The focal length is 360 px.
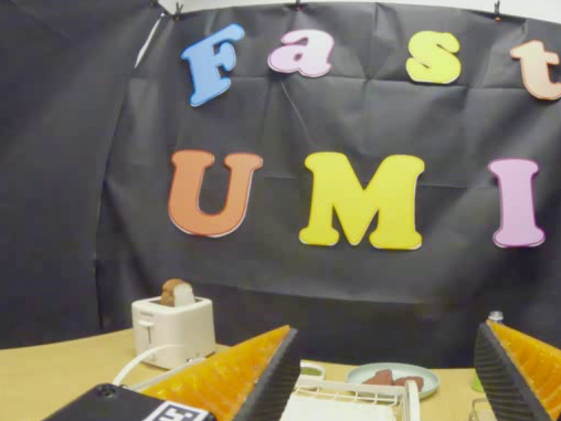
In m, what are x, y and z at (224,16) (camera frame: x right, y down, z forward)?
(-0.285, -0.855, 1.208)

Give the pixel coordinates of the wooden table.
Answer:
(25, 385)

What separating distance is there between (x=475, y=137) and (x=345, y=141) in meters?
0.41

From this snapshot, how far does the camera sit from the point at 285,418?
49.1 cm

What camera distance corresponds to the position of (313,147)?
1058mm

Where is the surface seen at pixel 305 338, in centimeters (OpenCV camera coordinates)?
(5.0, 41.9, 96.3)

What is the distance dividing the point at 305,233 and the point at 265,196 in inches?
6.85

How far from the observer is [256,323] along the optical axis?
3.290 feet

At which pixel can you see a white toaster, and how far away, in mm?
(173, 327), 690 mm

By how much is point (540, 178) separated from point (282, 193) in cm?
79.2

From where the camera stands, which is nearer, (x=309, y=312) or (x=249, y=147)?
(x=309, y=312)

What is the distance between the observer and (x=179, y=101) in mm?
1184

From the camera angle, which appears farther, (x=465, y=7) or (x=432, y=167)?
(x=465, y=7)

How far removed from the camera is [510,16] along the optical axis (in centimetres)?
101.0

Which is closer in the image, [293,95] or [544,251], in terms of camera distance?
[544,251]

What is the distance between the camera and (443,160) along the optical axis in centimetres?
97.3

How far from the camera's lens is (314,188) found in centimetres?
103.8

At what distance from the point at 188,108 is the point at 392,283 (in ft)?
3.03

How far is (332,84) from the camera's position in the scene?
1.08 metres
